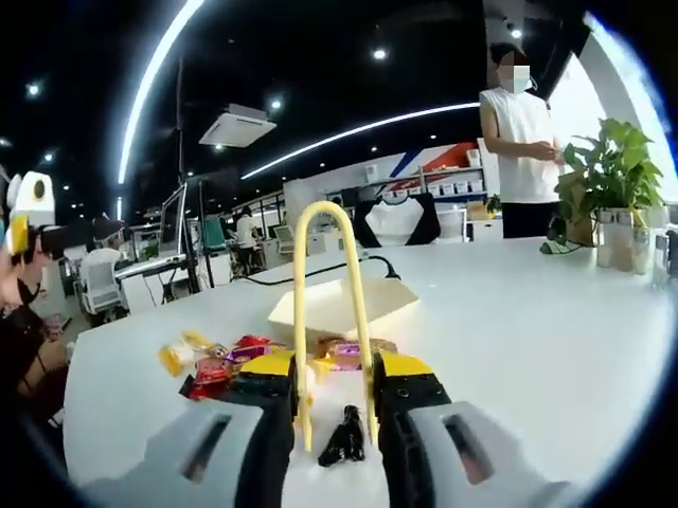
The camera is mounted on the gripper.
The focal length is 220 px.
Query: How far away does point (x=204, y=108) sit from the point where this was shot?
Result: That's 219.4 cm.
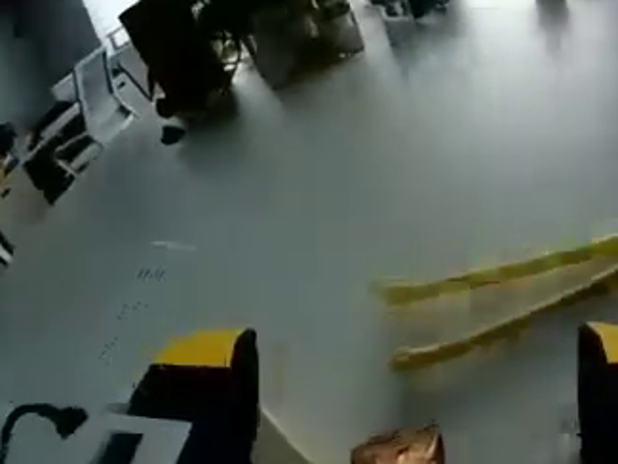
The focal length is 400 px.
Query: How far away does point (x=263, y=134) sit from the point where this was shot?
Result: That's 48.3 cm.
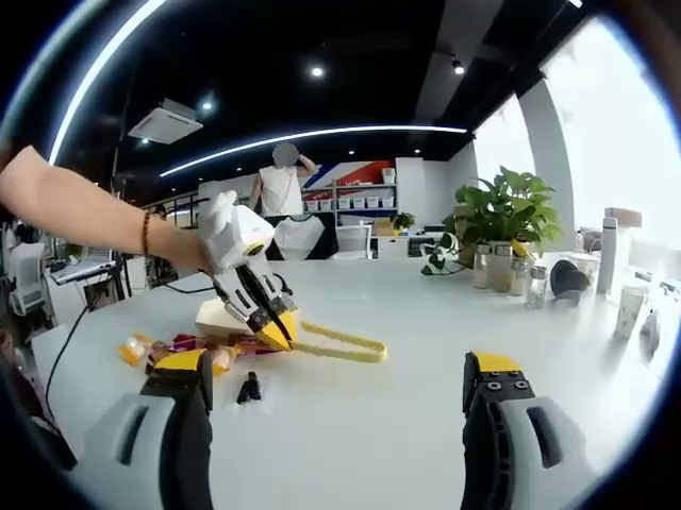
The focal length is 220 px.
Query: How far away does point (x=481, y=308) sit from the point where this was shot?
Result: That's 40.2 cm.
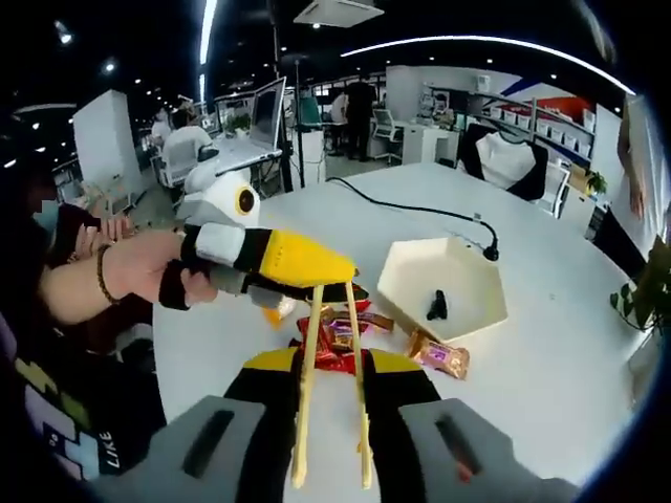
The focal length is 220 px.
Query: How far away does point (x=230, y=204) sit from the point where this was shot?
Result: That's 17.6 cm.
